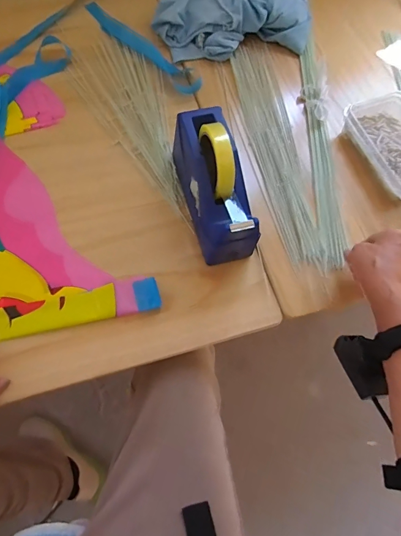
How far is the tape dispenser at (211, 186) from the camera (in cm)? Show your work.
Opposite edges: (191, 110), (237, 260)
True span ≈ 21.8 cm
Span in the image = √((237 - 191)² + (260 - 110)²) = 157 px
Focal length ≈ 350 px
Depth = focal length · true span / span in the image = 350 · 21.8 / 157 = 48.6 cm
